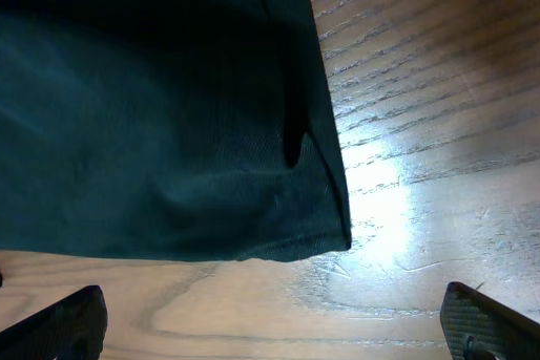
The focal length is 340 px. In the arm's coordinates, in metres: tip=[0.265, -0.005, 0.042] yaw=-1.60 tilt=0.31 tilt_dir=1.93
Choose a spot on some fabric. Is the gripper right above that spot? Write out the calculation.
Fabric: pixel (140, 146)
Going straight down, the gripper lands at: (309, 205)
Gap right in the picture ≈ -0.078 m
Gap up in the picture ≈ 0.017 m
Picture right, in the arm's axes = (cos(yaw), sin(yaw)) = (cos(-1.60), sin(-1.60)) = (-0.029, -1.000)
Picture up, in the arm's axes = (-sin(yaw), cos(yaw)) = (1.000, -0.029)
Move = gap right × picture right + gap up × picture up = -0.078 × (-0.029, -1.000) + 0.017 × (1.000, -0.029) = (0.019, 0.078) m
New position = tip + move = (0.265, -0.005) + (0.019, 0.078) = (0.284, 0.073) m
Distance to move = √(0.019² + 0.078²) = 0.080 m
Lined up (within 0.02 m)? 0.080 ≥ 0.02, so no
